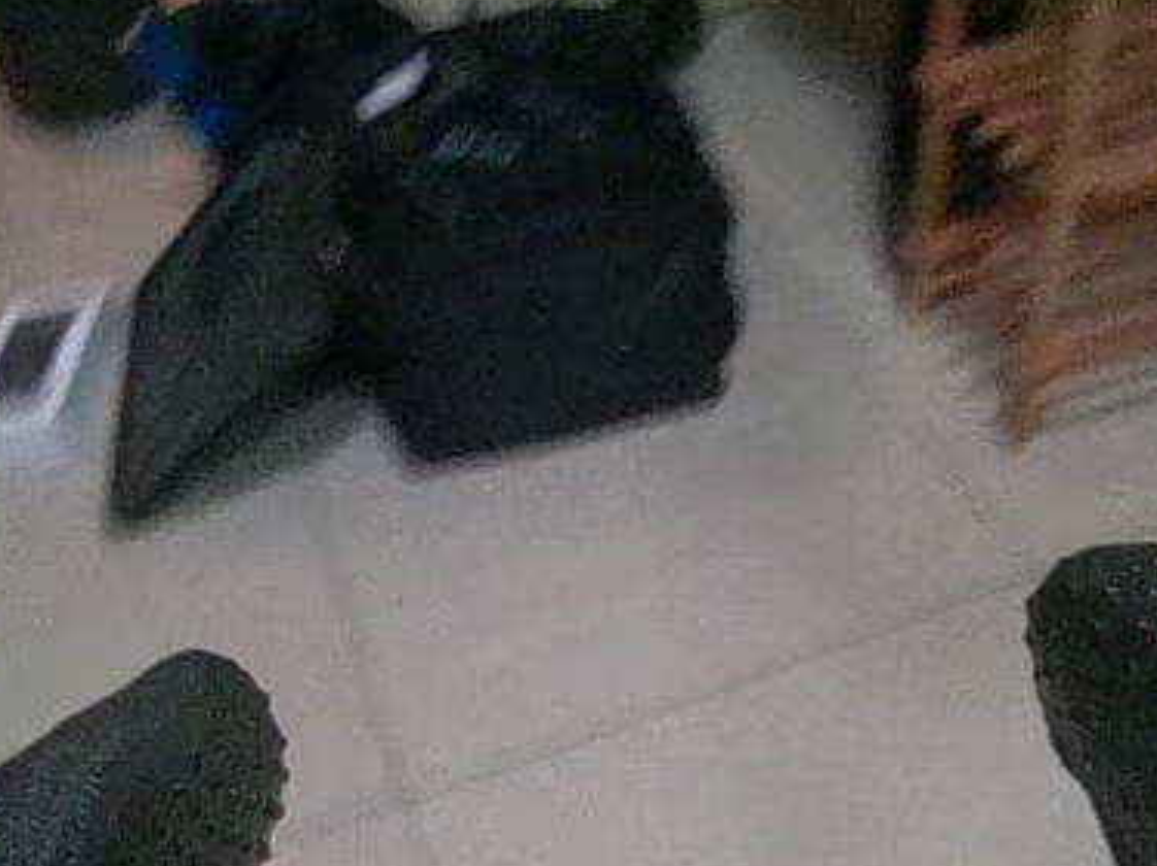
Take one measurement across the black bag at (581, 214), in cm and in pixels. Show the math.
Physical span: about 31.0 cm
Endpoints: (343, 270), (719, 183)
Apparent span = sqrt((719 - 343)^2 + (270 - 183)^2) = 386 px
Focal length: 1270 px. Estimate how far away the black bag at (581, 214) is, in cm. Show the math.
Depth = focal length * physical span / apparent span = 1270 * 31.0 / 386 = 102.0 cm
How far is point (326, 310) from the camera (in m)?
1.017
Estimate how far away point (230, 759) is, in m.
0.090
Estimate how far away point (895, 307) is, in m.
1.170
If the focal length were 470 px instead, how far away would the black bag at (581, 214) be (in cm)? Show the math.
Depth = focal length * physical span / apparent span = 470 * 31.0 / 386 = 37.7 cm
